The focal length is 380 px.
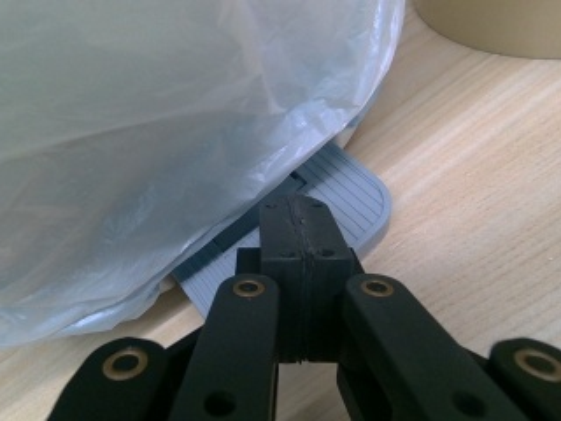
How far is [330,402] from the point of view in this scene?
0.331 ft

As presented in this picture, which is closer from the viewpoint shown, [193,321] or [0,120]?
[0,120]

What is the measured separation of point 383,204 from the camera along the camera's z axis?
118 millimetres

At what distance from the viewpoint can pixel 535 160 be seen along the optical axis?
0.12 m

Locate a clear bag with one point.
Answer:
(106, 132)

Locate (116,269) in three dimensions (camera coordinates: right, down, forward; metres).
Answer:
(-0.042, 0.015, 0.096)

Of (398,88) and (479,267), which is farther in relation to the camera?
(398,88)

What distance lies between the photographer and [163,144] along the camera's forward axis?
8.2 centimetres

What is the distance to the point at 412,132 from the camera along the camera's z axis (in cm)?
14.4

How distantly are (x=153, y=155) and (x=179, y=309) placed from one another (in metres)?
0.06

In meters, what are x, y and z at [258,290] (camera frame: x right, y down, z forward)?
(-0.004, 0.013, 0.062)

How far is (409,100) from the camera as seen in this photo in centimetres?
15.4

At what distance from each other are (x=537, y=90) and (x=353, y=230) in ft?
0.29

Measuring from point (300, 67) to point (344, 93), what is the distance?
0.048ft

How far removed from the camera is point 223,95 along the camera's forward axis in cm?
7.4

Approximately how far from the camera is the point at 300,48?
91mm

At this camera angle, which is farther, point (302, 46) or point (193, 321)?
point (193, 321)

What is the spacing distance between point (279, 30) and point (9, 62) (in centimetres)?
5.5
